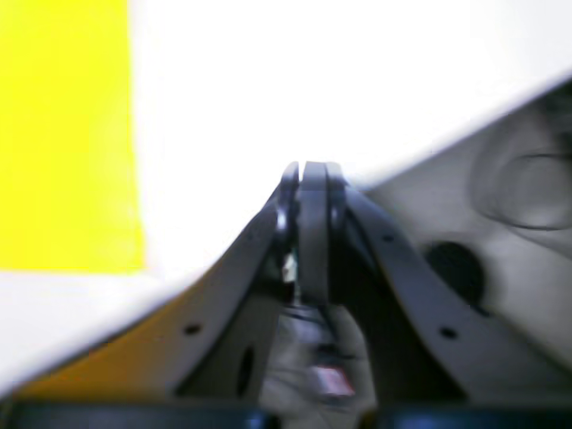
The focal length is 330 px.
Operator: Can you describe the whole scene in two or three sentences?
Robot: A dark gripper reaches up from the bottom of the frame toward the edge of an overexposed white surface. A bright yellow patch with straight edges lies at the left of that surface. Beyond the edge, a grey floor is out of focus, with a dark round shape, a thin curved line that looks like a cable, and other unclear items.
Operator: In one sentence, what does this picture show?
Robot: It is a blurry view past dark gripper fingers, with a bright white surface, a yellow patch on it, and a grey floor with dark items beyond the edge.
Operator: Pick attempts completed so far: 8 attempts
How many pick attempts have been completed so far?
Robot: 8 attempts
Operator: Checking: how far is point 152,64 from my camera right now, in cm? Leave out the unit.
Robot: 17.3
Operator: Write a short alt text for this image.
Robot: Dark gripper over the edge of a white surface with a yellow patch.
